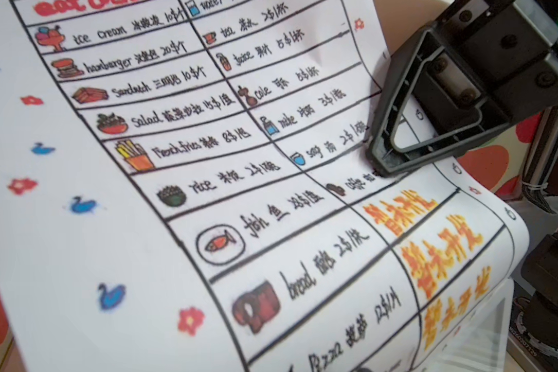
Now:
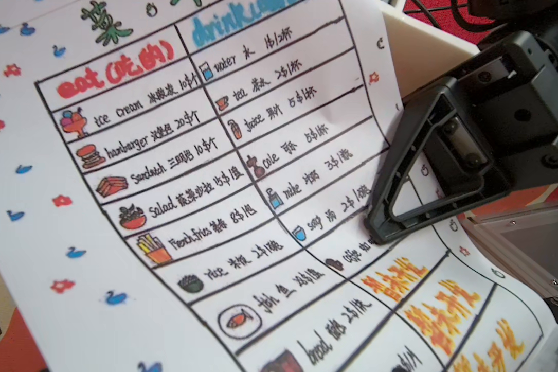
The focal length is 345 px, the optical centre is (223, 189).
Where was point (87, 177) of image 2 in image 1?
[63, 85]
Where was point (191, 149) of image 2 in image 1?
[178, 74]
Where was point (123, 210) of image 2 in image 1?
[101, 116]
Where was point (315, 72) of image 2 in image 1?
[301, 15]
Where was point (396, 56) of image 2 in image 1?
[379, 7]
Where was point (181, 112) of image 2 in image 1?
[167, 41]
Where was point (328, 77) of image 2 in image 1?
[315, 21]
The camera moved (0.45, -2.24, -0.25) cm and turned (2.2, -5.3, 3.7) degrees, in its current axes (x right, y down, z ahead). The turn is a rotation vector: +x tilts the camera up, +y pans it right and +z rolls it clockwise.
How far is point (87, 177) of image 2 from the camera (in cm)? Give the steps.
Same point in image 1: (63, 85)
Lens distortion: small, but non-square pixels can throw off triangulation
Estimated depth ≈ 12.8 cm
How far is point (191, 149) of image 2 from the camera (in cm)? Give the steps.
Same point in image 1: (178, 74)
Lens distortion: small, but non-square pixels can throw off triangulation
Estimated depth ≈ 14.7 cm
